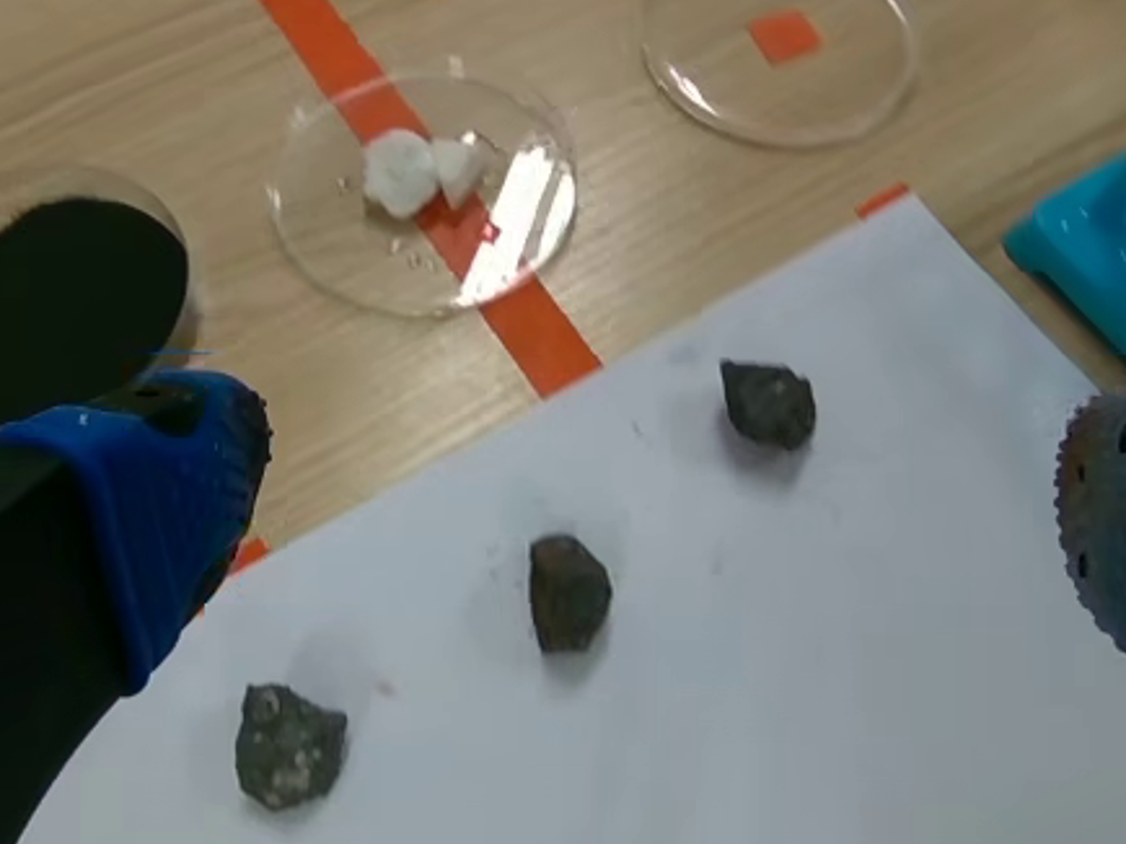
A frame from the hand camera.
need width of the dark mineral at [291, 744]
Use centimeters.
2.4 centimeters
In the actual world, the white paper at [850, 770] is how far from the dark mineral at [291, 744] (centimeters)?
12.8 centimeters
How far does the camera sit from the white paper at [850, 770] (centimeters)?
23.7 centimeters
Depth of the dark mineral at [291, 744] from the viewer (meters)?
0.219 meters
